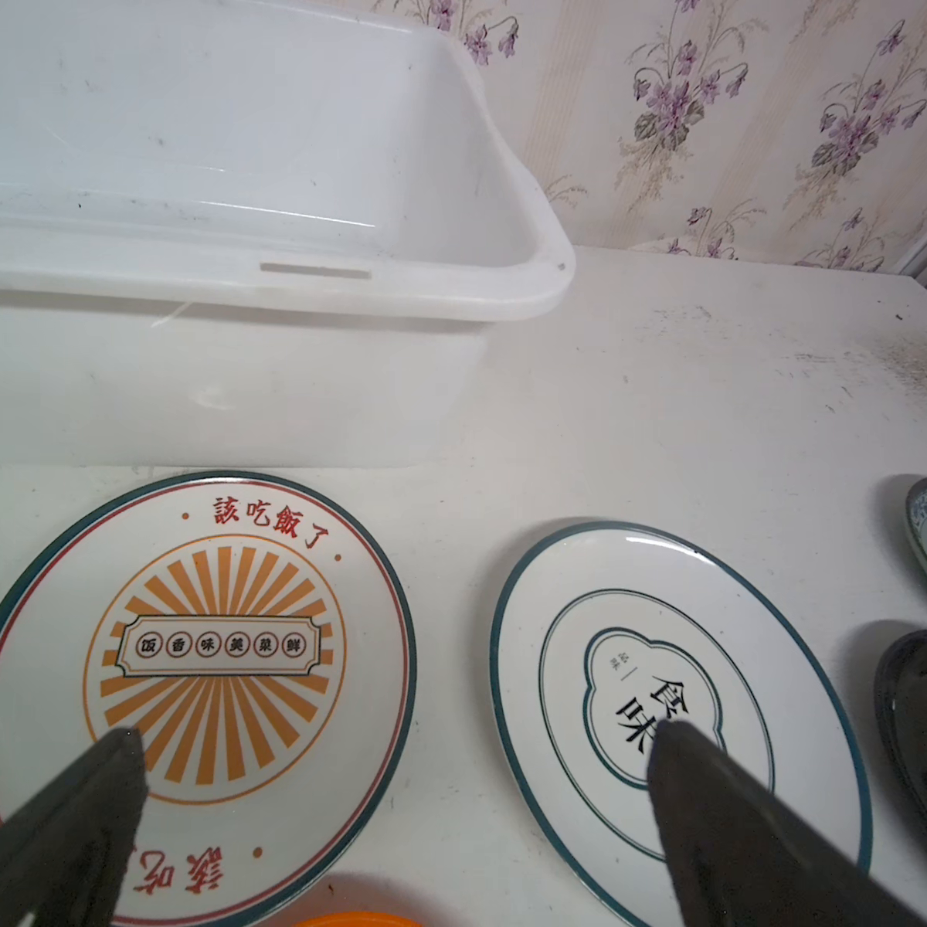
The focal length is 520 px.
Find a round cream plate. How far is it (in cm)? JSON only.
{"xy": [207, 619], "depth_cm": 24.1}
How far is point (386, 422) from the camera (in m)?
0.282
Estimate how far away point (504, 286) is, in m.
0.195
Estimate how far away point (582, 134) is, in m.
0.503
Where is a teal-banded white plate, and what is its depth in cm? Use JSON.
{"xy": [635, 632], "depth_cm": 27.8}
